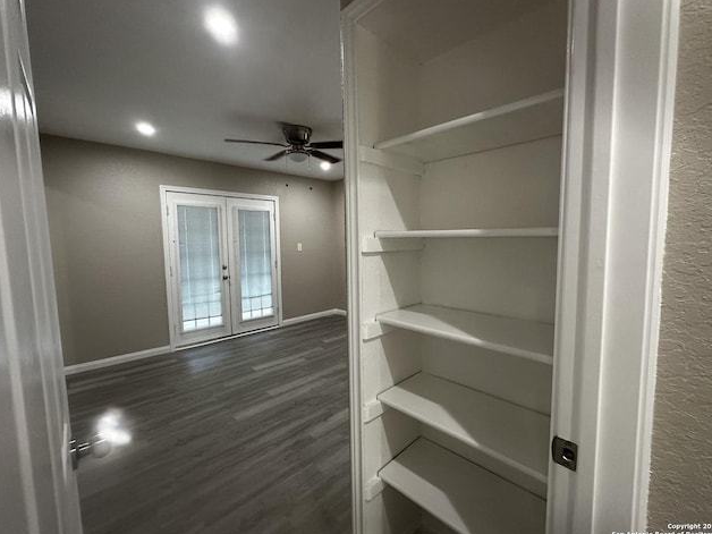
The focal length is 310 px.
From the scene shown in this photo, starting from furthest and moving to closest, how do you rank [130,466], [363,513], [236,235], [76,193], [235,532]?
[236,235]
[76,193]
[130,466]
[235,532]
[363,513]

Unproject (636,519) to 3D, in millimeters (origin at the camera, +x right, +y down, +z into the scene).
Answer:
(561, 506, 617)

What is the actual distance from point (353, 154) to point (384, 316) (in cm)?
65

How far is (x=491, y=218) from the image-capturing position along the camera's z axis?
121 cm

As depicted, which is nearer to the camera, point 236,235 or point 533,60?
point 533,60

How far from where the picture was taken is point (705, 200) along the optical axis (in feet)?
1.74

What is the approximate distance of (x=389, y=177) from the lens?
4.25 feet

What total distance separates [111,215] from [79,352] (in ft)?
5.16

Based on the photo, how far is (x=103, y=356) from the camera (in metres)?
3.64

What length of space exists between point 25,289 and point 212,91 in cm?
245

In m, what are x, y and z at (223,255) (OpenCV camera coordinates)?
(-1.94, -0.17, 4.57)

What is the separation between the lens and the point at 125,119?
2879 mm

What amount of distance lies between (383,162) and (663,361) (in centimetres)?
100

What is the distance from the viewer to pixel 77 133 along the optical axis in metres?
3.22

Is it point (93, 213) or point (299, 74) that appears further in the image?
point (93, 213)

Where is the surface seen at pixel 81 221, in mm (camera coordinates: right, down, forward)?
(-3044, -502, 3457)

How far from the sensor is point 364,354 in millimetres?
1247

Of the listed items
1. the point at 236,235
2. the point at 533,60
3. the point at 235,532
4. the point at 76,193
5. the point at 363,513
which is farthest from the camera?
the point at 236,235

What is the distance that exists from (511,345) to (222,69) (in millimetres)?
2397

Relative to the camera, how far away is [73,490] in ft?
2.58

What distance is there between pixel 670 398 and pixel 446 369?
34.5 inches

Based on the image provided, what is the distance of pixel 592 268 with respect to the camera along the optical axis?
0.61 metres

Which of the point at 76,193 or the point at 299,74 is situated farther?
the point at 76,193
